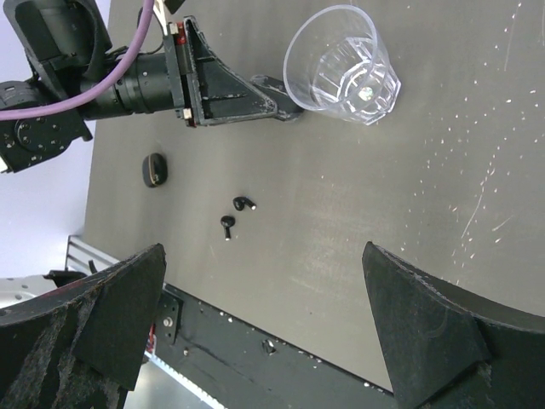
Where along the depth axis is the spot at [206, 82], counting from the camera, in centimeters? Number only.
33.3
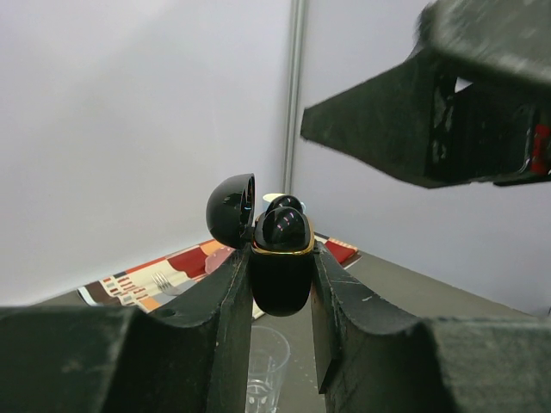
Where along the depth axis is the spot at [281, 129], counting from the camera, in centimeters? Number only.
102.4
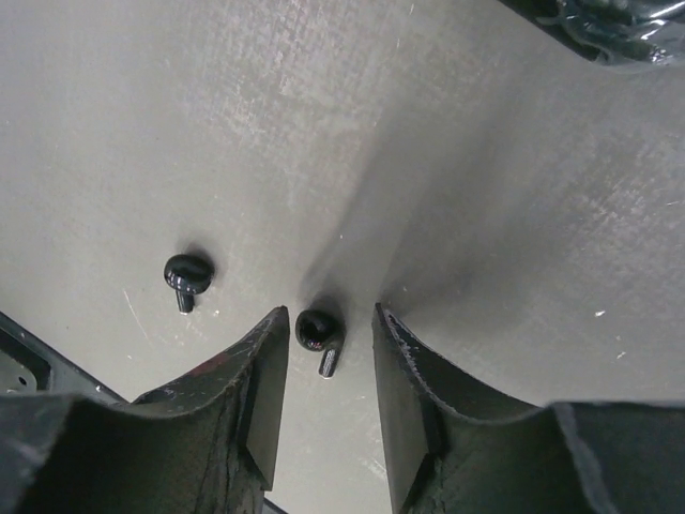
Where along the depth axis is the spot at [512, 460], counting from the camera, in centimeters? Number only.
4.5
